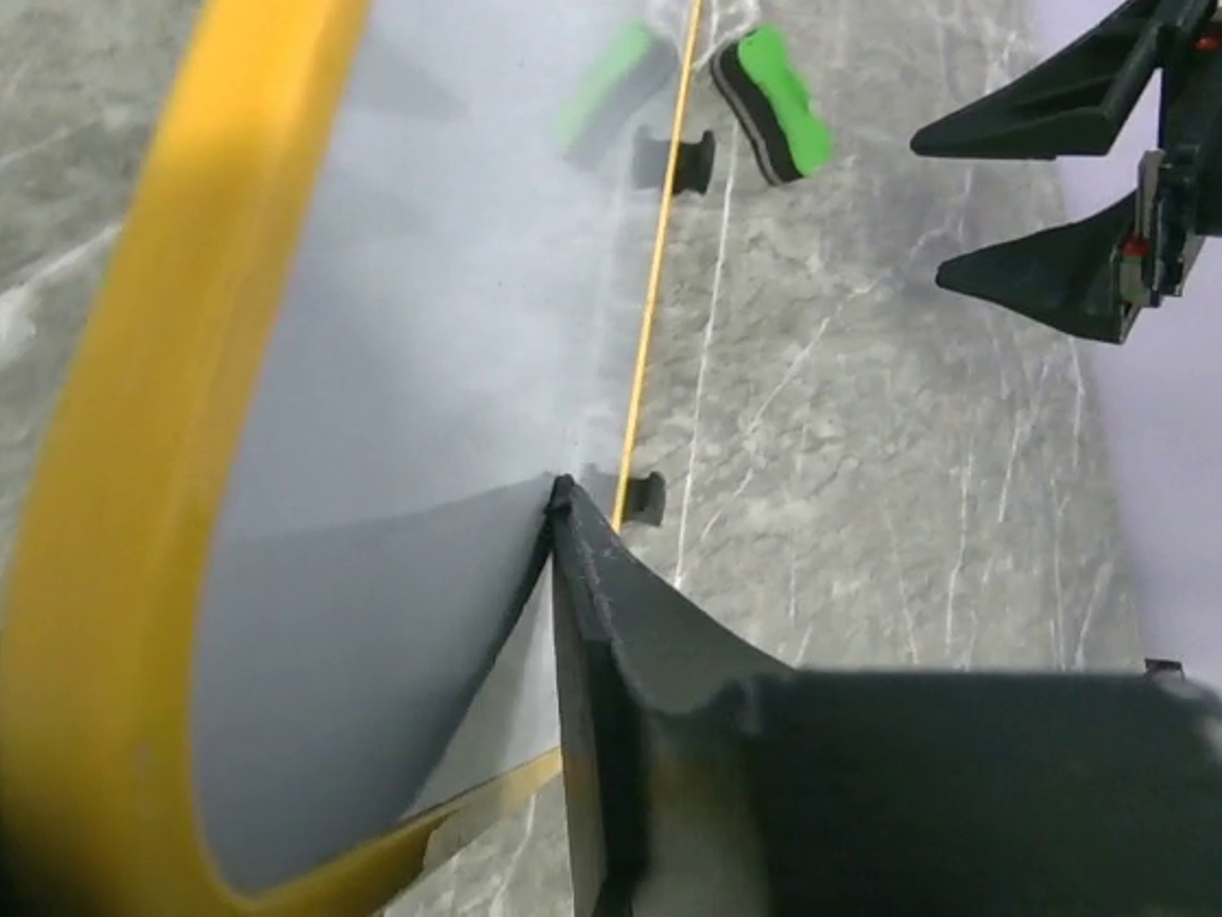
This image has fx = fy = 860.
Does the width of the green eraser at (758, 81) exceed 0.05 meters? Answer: No
